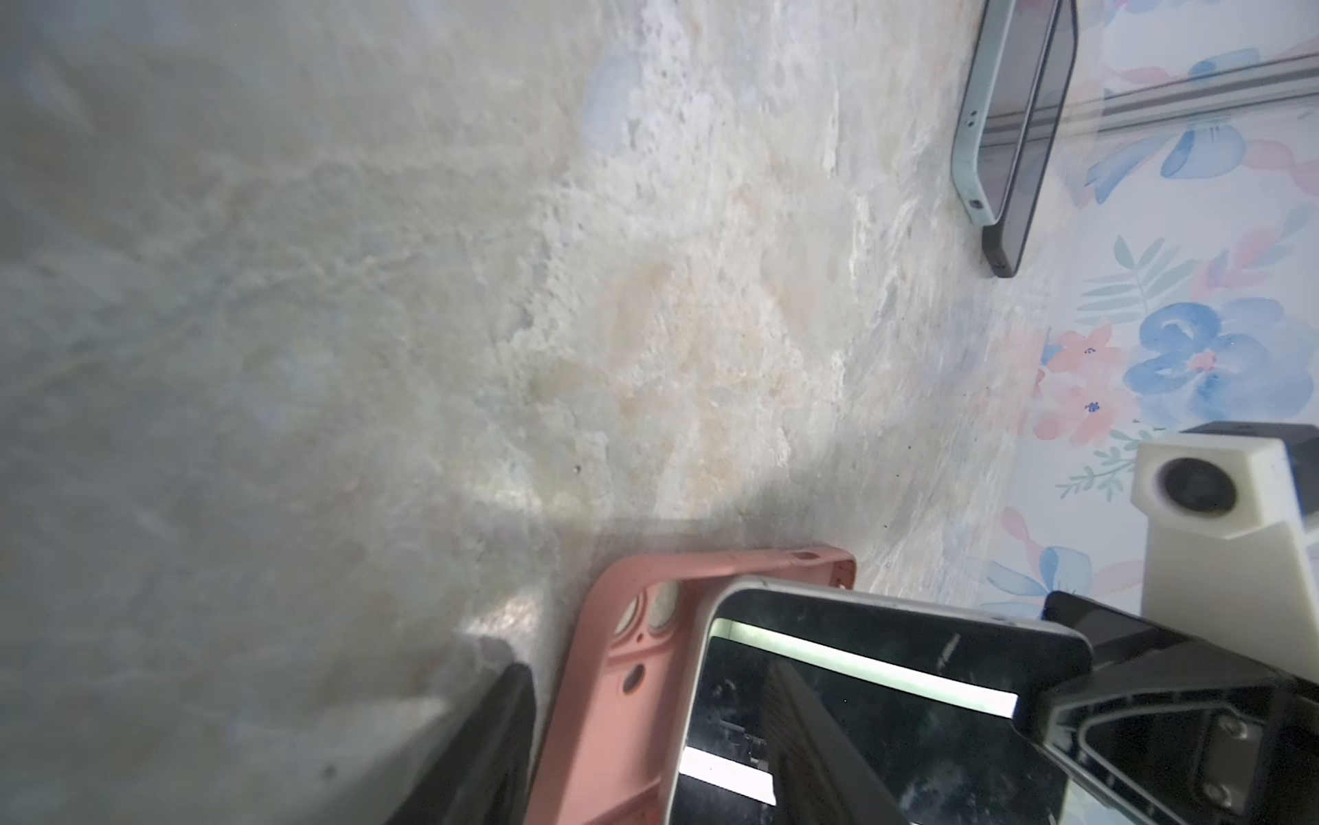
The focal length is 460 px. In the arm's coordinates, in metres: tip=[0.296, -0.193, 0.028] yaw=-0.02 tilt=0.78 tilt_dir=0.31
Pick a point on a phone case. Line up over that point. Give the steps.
Phone case: at (613, 713)
Spot straight below the gripper: (608, 660)
Error right in the image ≈ 0.005 m
Error up in the image ≈ -0.021 m
Image right, in the arm's axes = (cos(yaw), sin(yaw)) = (cos(-0.02), sin(-0.02)) = (1.000, -0.020)
Image up, in the arm's axes = (-sin(yaw), cos(yaw)) = (0.020, 1.000)
Move = error right * image right + error up * image up = 0.005 * (1.000, -0.020) + (-0.021) * (0.020, 1.000) = (0.005, -0.021) m
Goal = tip + move = (0.296, -0.193) + (0.005, -0.021) = (0.301, -0.214) m
Distance to move = sqrt(0.005^2 + (-0.021)^2) = 0.022 m
Lined up before the move (within 0.02 m)? 0.022 >= 0.02, so no
